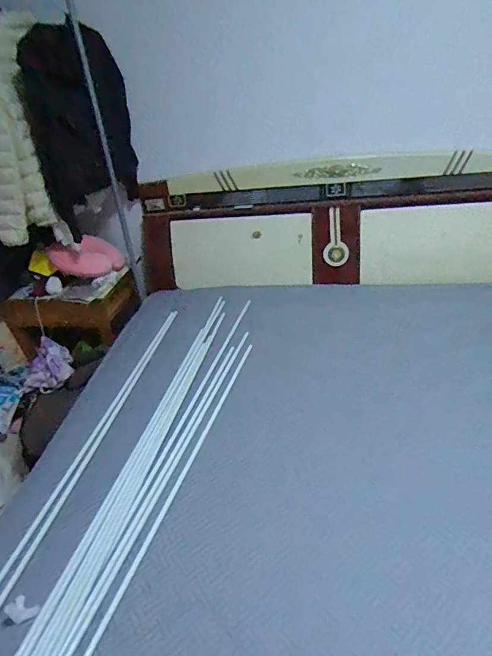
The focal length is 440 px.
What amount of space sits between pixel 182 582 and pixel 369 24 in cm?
185.9

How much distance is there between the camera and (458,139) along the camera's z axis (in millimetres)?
1815

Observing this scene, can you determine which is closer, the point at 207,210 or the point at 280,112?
the point at 280,112

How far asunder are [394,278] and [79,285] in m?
1.402

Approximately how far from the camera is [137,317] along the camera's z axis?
1.967m

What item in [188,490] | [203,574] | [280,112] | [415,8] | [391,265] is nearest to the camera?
[203,574]

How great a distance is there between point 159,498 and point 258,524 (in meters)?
0.271

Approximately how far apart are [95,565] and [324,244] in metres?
1.557

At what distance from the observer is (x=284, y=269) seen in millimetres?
2082

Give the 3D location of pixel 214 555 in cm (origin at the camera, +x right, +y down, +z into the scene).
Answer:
(-7.2, 52.1, 101.2)

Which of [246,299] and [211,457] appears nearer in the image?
[211,457]

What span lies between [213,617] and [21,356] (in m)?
1.589

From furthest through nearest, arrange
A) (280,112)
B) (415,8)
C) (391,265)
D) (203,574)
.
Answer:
(391,265)
(280,112)
(415,8)
(203,574)

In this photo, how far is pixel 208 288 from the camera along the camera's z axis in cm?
214.7

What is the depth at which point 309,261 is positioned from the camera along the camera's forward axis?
2055 millimetres

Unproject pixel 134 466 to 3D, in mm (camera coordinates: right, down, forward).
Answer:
(-311, 386, 1233)

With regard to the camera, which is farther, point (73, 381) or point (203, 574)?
point (73, 381)

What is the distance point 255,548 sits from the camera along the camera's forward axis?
1.026 m

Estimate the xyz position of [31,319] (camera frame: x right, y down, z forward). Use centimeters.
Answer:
(-94.7, -3.8, 194.6)

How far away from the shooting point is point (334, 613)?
89.9 cm

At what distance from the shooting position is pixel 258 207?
6.788ft

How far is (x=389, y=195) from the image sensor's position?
1985mm

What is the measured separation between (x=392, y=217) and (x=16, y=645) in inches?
76.20
